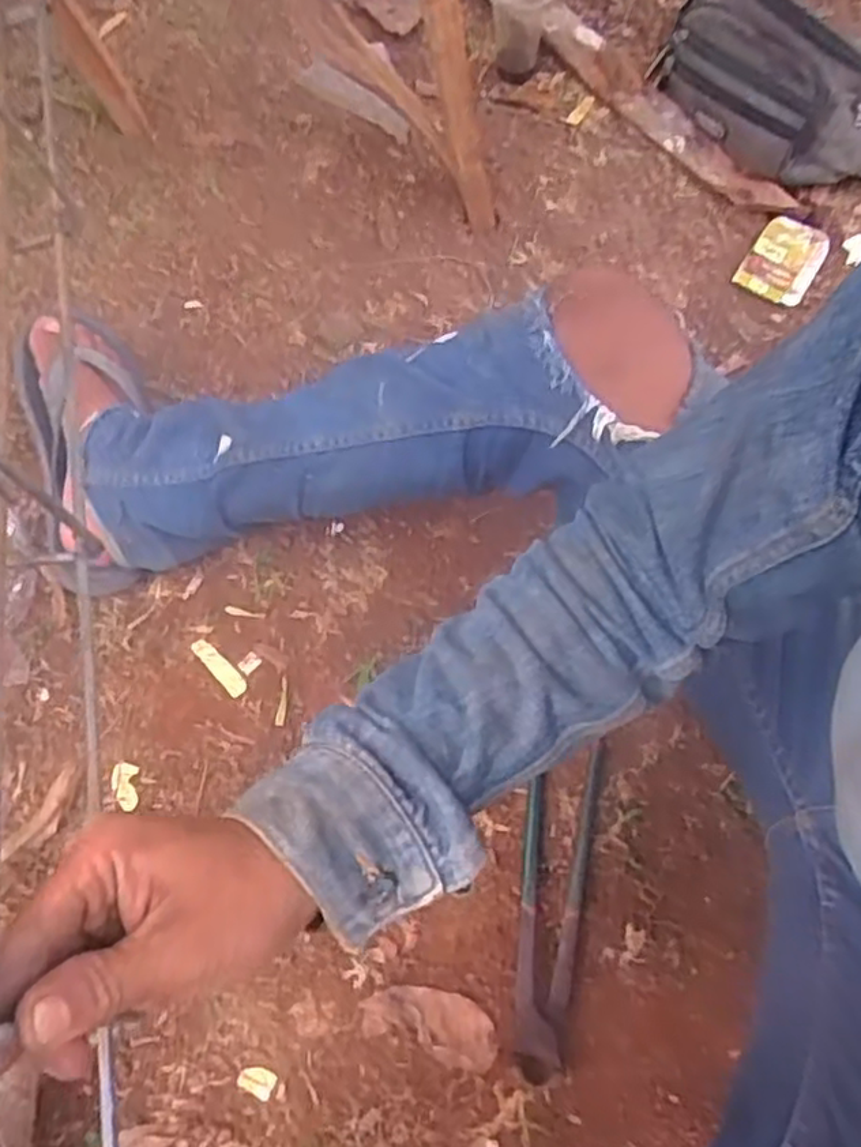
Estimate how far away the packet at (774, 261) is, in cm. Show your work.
Edges: (804, 223), (760, 299)
True size ~ 8.9 cm
Apparent size = sqrt((804 - 760)**2 + (299 - 223)**2) = 88 px
Focal length ~ 850 px
Distance from the camera = focal length * true size / apparent size = 850 * 8.9 / 88 = 86.0 cm
